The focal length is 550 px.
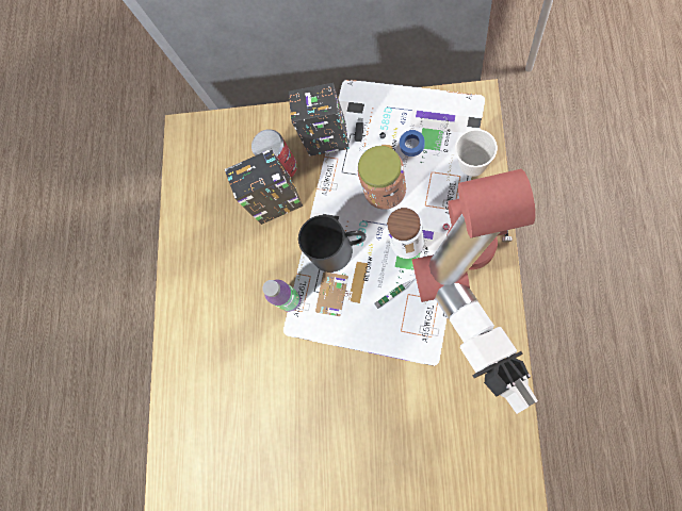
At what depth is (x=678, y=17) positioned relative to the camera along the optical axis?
2059 millimetres

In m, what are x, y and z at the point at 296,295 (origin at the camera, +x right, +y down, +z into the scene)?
(-0.088, 0.080, 1.101)

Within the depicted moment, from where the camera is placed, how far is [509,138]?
205.2cm

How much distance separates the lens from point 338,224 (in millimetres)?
1053

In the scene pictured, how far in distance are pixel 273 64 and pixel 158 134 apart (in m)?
1.023

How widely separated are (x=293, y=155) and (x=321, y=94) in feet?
0.570

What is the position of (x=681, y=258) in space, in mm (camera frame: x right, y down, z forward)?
(1164, 9, 1848)

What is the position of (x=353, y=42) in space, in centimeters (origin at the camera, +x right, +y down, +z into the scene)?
(3.1, -53.5, 137.9)

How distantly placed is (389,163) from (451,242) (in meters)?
0.279

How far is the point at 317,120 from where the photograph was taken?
3.490ft

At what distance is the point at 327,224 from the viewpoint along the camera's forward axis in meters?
1.102

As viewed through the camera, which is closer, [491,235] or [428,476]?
[491,235]

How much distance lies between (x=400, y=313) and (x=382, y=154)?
1.028 ft

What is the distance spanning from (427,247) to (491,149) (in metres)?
0.233

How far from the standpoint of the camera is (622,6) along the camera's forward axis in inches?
82.93

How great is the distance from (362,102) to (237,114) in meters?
0.290

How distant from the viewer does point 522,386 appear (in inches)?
33.43

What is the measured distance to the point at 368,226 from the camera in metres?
1.148

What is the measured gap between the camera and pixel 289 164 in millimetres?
1153
